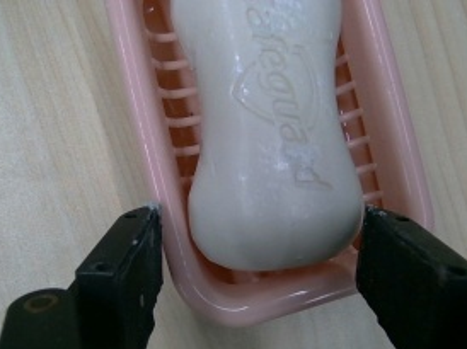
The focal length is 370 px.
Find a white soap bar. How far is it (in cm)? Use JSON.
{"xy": [276, 198], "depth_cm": 9.7}
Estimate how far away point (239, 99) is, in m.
0.097
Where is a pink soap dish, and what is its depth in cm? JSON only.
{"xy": [241, 298], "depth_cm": 10.9}
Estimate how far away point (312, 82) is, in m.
0.099
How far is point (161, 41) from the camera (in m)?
0.112
